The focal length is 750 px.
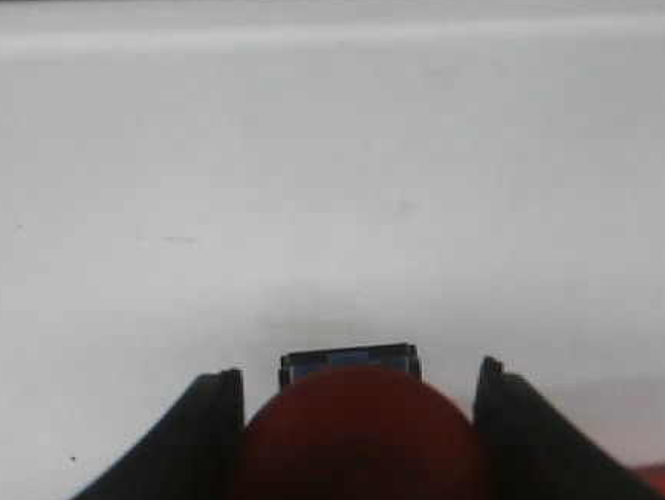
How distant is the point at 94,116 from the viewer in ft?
0.900

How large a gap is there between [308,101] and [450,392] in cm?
11.8

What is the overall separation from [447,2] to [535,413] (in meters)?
0.225

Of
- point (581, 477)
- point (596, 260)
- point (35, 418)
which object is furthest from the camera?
point (596, 260)

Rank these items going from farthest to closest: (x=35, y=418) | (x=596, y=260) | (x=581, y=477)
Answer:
(x=596, y=260) > (x=35, y=418) > (x=581, y=477)

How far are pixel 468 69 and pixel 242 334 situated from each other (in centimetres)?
13.1

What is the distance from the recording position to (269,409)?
104mm

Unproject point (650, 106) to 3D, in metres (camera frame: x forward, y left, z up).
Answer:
(0.287, -0.123, 0.055)

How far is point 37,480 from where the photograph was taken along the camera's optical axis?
9.83 inches

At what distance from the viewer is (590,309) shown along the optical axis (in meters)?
0.271

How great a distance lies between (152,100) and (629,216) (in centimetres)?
18.2

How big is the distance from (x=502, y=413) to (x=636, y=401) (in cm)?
18.3

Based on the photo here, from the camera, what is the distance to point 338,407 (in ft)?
0.330

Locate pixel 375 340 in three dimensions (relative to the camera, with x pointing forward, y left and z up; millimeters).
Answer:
(265, -15, -32)

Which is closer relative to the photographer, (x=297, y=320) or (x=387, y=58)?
(x=297, y=320)

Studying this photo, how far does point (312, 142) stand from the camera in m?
0.278

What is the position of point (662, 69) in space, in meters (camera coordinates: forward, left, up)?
(0.291, -0.129, 0.070)

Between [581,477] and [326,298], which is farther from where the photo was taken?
[326,298]

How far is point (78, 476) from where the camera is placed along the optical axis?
250mm

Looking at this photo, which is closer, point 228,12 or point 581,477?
point 581,477

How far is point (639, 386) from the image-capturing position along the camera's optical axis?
266 mm

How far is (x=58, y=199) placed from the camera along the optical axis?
0.268 m

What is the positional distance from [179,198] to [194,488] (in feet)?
0.620
